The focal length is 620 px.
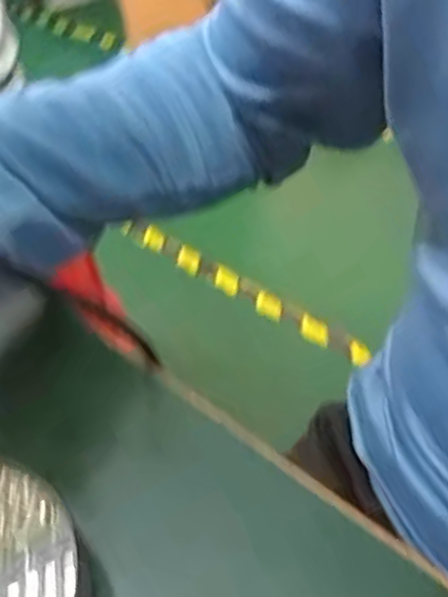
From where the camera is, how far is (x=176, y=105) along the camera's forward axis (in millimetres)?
376

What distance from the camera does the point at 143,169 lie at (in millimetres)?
356

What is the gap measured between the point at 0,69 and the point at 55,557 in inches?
30.77

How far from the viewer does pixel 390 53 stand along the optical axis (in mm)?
271

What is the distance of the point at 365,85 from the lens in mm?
340

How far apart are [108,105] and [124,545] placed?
22.1cm

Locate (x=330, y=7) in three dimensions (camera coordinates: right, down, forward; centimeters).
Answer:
(4.8, -12.4, 29.4)

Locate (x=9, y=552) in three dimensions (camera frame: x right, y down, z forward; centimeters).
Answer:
(-7.6, 9.2, 21.5)

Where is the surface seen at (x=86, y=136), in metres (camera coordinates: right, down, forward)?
(-0.066, -0.075, 0.325)

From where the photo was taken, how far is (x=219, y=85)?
0.39 meters

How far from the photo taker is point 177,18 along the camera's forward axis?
8.805ft

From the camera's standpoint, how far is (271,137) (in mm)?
387

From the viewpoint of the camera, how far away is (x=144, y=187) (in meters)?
0.36

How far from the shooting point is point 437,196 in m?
0.30
